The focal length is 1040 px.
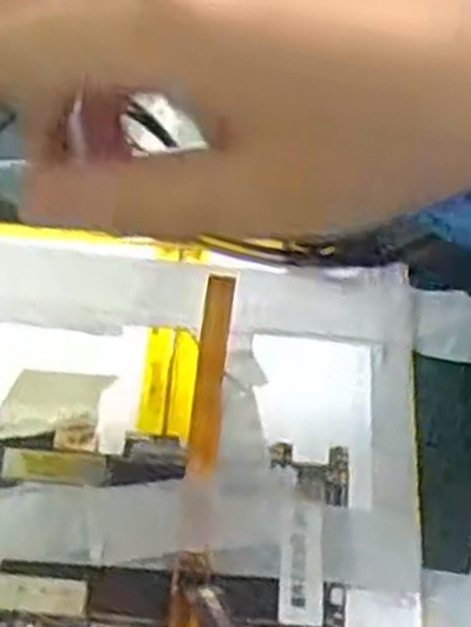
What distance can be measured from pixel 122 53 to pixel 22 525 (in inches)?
4.64

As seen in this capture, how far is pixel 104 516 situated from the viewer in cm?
25.2

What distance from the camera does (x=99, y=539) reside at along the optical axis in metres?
0.25

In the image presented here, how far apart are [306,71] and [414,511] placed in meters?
0.12

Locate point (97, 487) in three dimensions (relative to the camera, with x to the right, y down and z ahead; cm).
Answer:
(-3.4, 4.3, 25.6)

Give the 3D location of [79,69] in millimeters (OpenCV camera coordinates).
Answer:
(-29, -46, 199)

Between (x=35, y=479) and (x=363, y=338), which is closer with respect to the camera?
(x=35, y=479)

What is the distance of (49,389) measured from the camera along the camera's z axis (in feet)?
0.90

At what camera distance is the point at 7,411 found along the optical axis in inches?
10.60

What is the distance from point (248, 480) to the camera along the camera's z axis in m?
0.26

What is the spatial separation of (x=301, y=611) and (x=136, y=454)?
0.187 feet

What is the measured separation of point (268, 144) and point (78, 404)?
0.10 metres

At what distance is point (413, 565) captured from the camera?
0.826 feet

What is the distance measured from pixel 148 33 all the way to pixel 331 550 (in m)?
0.13

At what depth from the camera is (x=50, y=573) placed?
244mm

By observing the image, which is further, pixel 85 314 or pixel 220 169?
pixel 85 314

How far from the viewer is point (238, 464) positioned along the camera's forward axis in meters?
0.26

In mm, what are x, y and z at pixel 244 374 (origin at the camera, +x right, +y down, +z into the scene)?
(2, 16, 279)

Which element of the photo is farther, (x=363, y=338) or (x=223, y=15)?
(x=363, y=338)

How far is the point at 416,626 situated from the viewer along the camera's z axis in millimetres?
242

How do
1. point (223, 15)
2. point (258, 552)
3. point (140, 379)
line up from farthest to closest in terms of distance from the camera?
point (140, 379) > point (258, 552) > point (223, 15)

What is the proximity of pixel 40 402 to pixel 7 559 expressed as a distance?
4.5cm

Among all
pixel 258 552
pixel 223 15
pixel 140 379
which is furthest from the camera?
pixel 140 379
